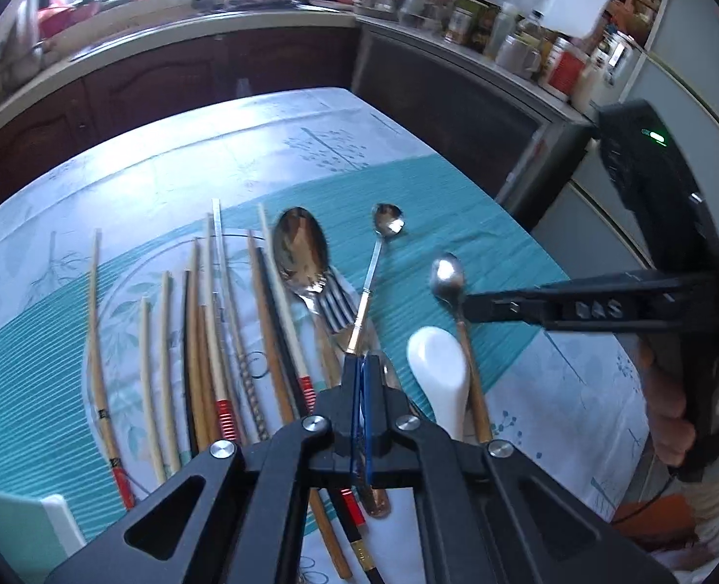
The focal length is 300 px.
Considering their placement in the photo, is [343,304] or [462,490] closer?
[462,490]

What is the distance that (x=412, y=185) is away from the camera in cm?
30.0

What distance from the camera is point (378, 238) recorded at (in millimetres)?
246

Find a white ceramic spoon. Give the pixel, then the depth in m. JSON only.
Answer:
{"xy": [438, 365], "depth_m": 0.175}

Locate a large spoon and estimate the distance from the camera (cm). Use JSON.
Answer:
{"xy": [302, 248], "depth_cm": 19.7}

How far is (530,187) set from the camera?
53.8cm

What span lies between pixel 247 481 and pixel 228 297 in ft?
0.473

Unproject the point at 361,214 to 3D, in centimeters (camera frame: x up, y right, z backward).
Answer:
(6.8, 0.2, -25.8)

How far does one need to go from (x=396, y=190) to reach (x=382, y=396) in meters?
0.241

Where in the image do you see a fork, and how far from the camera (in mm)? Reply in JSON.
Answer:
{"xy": [336, 302], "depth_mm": 200}

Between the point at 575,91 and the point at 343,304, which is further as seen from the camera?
the point at 575,91

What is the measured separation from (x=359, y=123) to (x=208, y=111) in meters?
0.217

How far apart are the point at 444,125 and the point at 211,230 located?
24.87 inches

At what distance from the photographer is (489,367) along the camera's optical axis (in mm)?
198

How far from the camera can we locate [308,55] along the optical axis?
0.635m

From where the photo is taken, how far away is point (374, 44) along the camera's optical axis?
63.0 cm

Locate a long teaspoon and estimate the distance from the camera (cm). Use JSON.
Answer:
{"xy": [387, 219], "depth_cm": 24.6}

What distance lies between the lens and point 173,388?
0.485ft

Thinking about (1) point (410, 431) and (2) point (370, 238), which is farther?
(2) point (370, 238)

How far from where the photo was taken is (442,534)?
0.041 meters

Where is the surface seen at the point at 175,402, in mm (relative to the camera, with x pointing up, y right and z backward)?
(-66, -108, -144)
